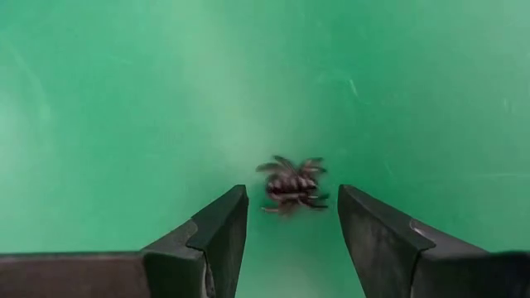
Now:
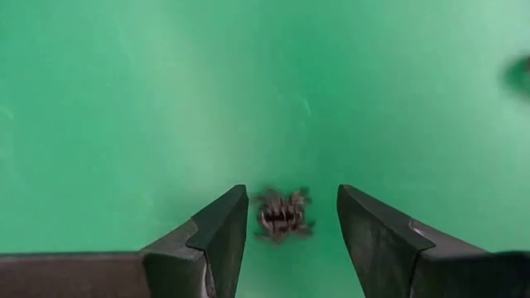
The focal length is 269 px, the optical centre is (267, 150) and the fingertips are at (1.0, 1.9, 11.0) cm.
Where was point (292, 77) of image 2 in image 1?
[329, 49]
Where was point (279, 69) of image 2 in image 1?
[313, 40]
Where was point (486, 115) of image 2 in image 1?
out of view
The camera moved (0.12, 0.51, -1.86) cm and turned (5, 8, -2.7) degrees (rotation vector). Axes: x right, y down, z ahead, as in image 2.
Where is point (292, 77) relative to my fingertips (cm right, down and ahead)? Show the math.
In image 1: (329, 49)
Lens distortion: small
With the camera's turn undone = (329, 49) rotated by (-5, -8, 2.7) degrees = (293, 79)
Parallax in y = 79 - 77 = 2 px, too small to triangulate
Depth: about 14.1 cm
Right of the camera = (x - centre x) * depth / focal length = (292 - 267) * 14.1 / 269 = 1.3 cm
Down from the camera = (y - centre y) * depth / focal length = (77 - 150) * 14.1 / 269 = -3.8 cm
From the fingertips = (right, down, depth) - fingertips = (1.3, -3.8, 14.1) - (1.0, 1.9, 11.0) = (0.3, -5.7, 3.1) cm
Between the fingers? no
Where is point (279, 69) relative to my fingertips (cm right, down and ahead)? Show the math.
In image 1: (313, 40)
Lens distortion: small
With the camera's turn undone = (313, 40) rotated by (-5, -8, 2.7) degrees = (279, 69)
Parallax in x = 279 - 279 = 0 px, too small to triangulate
Depth: about 14.2 cm
Right of the camera = (x - centre x) * depth / focal length = (279 - 267) * 14.2 / 269 = 0.6 cm
Down from the camera = (y - centre y) * depth / focal length = (69 - 150) * 14.2 / 269 = -4.3 cm
From the fingertips = (right, down, depth) - fingertips = (0.6, -4.3, 14.2) - (1.0, 1.9, 11.0) = (-0.4, -6.2, 3.2) cm
Between the fingers? no
